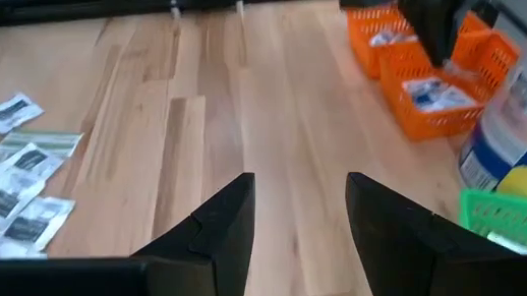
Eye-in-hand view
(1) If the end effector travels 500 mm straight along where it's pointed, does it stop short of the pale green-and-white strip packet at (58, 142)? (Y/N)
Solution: N
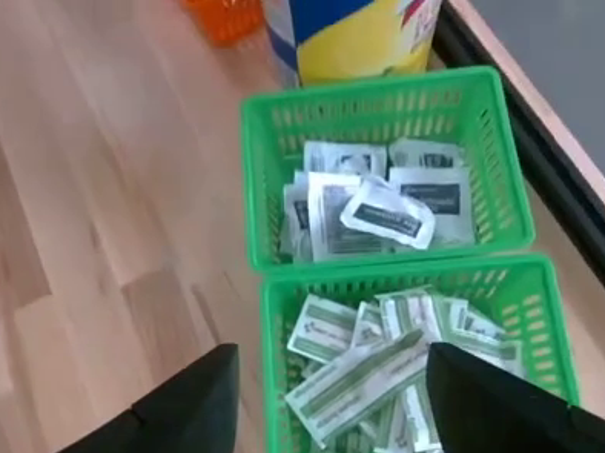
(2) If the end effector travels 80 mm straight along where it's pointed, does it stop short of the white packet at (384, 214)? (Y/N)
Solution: Y
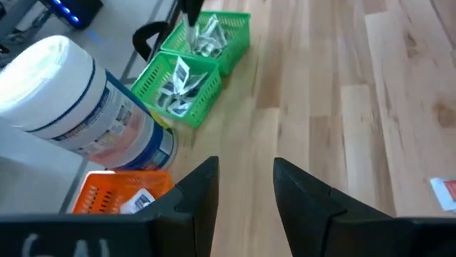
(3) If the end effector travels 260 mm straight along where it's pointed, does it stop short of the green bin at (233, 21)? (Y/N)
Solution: Y
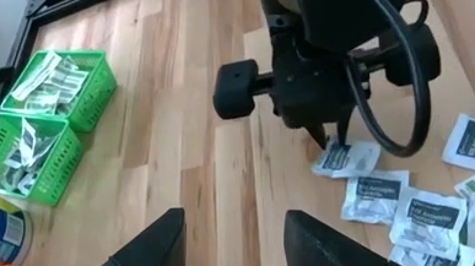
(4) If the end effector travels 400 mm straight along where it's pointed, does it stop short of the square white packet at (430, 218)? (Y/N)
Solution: N
